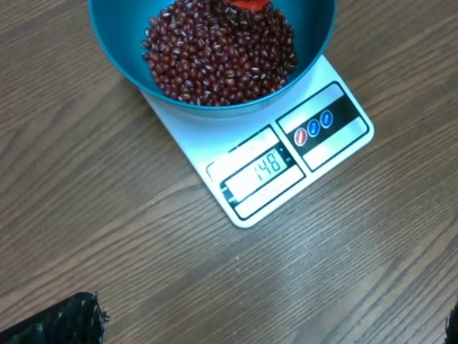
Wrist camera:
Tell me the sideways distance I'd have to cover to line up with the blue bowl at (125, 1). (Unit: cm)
Left by 11.7 centimetres.
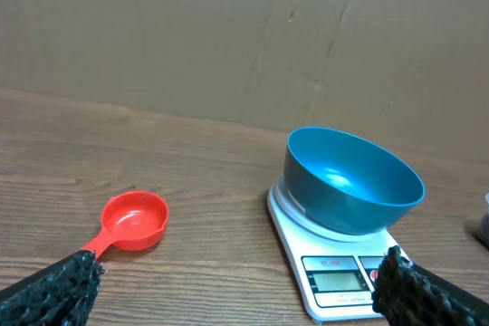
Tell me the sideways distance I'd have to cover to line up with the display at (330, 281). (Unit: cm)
Right by 8.9 centimetres.
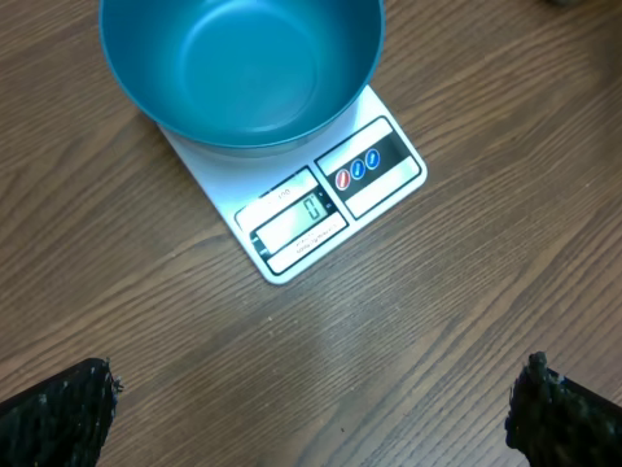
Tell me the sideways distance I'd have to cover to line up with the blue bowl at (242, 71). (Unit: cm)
Left by 5.7 centimetres.
